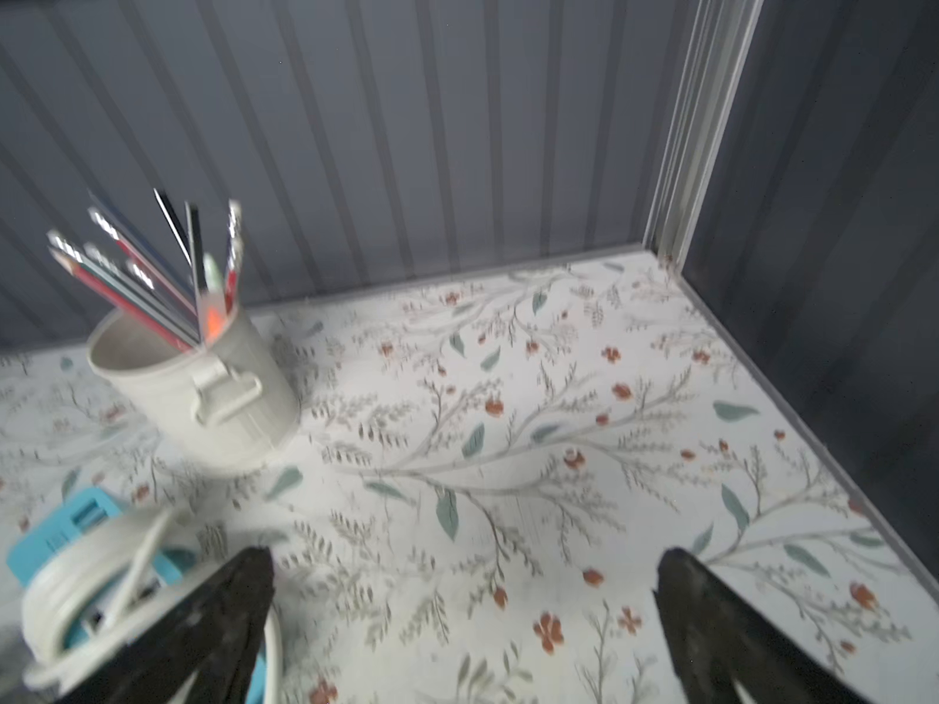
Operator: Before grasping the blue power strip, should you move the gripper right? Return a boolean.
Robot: false
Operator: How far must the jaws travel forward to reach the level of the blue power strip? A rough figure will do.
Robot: 4 inches
